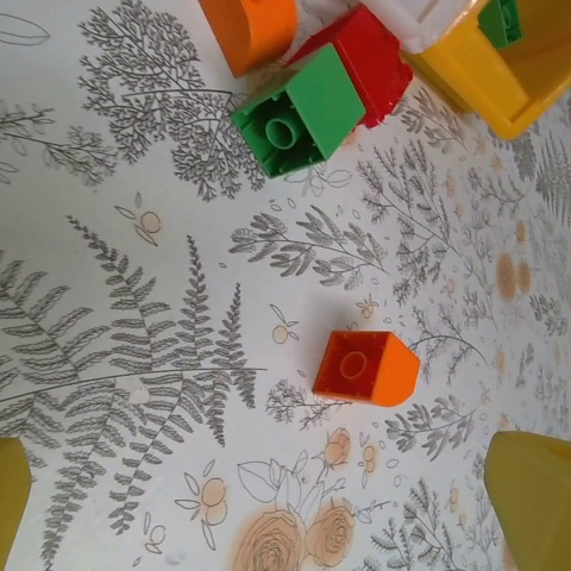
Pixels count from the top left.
- What lateral direction in this image must the orange lego at [366, 365] travel to become aligned with the gripper?
- left
- which way do i move the gripper sideways to line up with the green lego at [300, 115]?
- right
- Would the gripper's fingertips pass the green lego at [300, 115] on a forward move of 5 centimeters?
- no
- If the green lego at [300, 115] were slid to the orange lego at [366, 365], which way would it move in the image, down or up?
- down
